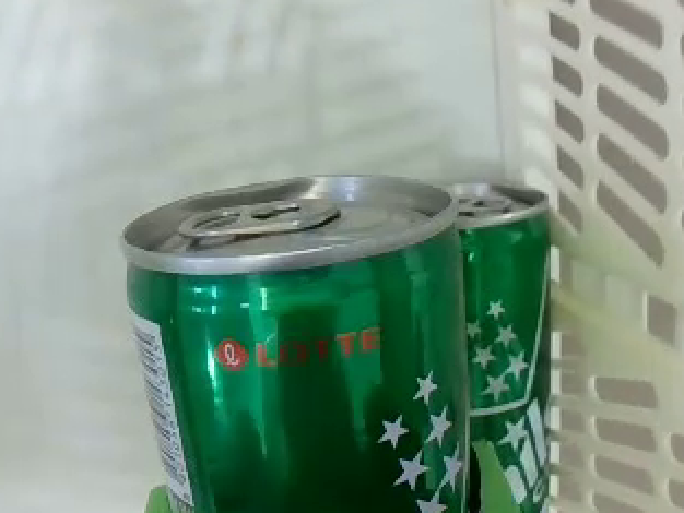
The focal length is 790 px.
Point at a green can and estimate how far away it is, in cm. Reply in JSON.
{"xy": [296, 302], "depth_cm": 10.1}
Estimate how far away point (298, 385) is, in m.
0.104
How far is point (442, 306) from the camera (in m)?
0.110
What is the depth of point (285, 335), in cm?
10.2
